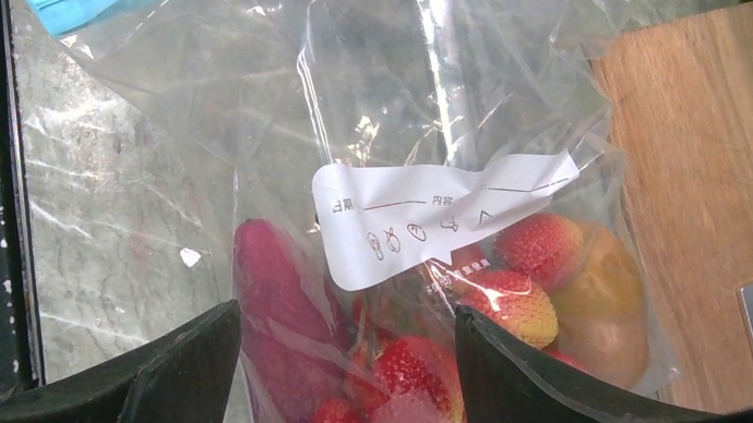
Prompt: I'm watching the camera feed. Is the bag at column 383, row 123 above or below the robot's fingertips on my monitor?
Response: above

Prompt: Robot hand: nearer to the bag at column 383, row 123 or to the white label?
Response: white label

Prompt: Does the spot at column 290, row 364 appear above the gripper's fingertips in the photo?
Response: no

